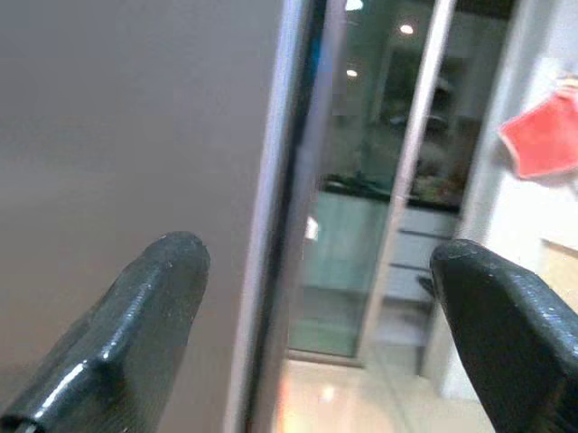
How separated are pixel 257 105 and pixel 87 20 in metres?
0.114

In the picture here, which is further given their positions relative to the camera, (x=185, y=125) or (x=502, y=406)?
(x=185, y=125)

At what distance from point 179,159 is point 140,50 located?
70 mm

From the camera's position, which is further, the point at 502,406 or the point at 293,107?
the point at 293,107

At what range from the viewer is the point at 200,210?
9.94 inches

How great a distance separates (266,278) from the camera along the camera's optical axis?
286 millimetres

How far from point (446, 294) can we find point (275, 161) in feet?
0.568

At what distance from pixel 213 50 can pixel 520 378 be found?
0.227m

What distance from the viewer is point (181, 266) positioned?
81 mm

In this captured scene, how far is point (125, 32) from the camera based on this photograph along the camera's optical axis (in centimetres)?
22.2

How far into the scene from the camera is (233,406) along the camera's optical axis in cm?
30.9

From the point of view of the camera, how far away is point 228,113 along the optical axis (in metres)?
0.236

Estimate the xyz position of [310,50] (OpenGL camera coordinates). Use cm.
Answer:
(1.2, 10.9, -24.2)

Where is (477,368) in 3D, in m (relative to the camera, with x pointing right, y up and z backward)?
(0.040, -0.033, -0.078)

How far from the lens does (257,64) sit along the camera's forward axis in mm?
229

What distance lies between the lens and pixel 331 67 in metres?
0.243

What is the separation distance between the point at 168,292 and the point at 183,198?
0.185 metres

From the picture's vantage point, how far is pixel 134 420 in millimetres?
62

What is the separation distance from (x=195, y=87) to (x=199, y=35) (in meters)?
0.030

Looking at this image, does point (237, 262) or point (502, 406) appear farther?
point (237, 262)

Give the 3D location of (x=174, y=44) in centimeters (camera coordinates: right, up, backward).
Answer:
(-7.2, 10.6, -22.4)
